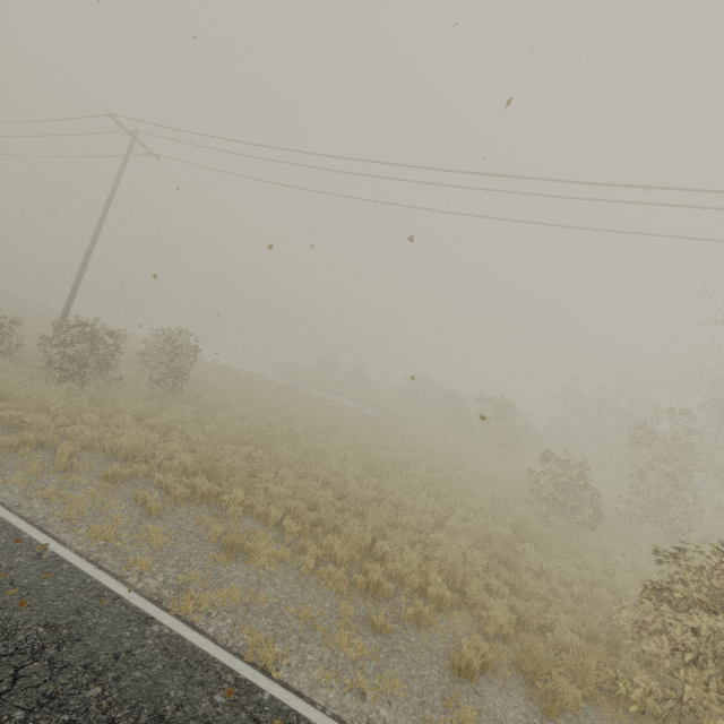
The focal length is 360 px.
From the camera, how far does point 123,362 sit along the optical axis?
65.9 ft

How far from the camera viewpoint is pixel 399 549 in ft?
30.1

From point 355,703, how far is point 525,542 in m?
7.82

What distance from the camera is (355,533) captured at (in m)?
8.42

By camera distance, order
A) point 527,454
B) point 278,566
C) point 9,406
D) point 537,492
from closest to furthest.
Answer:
point 278,566 < point 9,406 < point 537,492 < point 527,454

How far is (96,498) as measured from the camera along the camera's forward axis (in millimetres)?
8016

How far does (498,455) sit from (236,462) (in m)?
15.7

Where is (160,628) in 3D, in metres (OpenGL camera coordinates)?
(-2.87, -3.79, -5.14)

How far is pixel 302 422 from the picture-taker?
56.3 ft

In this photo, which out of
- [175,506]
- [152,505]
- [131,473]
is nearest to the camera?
[152,505]

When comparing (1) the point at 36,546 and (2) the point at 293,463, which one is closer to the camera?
(1) the point at 36,546

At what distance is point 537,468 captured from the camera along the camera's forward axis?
2084 centimetres

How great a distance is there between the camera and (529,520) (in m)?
12.3

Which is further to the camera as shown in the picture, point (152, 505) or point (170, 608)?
point (152, 505)

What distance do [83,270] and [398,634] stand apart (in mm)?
20007

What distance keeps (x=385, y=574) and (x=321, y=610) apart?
2245 mm

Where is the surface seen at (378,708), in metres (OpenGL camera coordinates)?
(0.22, -4.75, -4.96)

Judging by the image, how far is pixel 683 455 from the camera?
1380 cm

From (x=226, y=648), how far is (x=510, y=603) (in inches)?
239

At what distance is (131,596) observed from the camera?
5555mm

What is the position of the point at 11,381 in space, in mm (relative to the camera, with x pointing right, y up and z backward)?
(-12861, -727, -13297)

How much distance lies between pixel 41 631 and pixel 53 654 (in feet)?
1.44

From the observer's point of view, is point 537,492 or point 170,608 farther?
point 537,492
